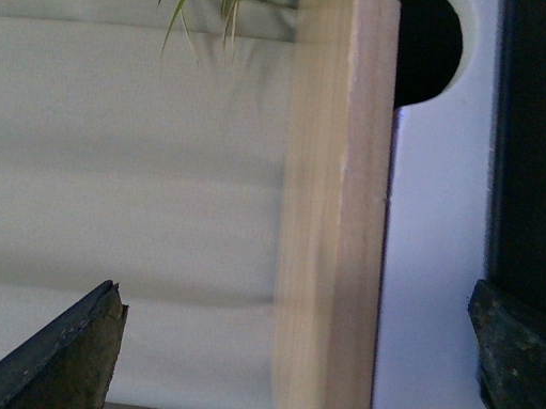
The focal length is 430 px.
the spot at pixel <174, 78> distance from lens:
37.2 centimeters
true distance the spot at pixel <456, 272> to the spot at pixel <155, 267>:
31.4 centimeters
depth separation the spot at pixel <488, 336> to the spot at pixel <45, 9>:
26.6 centimeters
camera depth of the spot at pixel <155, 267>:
37.4 centimeters
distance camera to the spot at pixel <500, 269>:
9.7 centimeters
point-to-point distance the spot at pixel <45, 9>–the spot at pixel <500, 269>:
40.5 centimeters
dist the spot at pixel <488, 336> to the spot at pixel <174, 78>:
33.9 centimeters
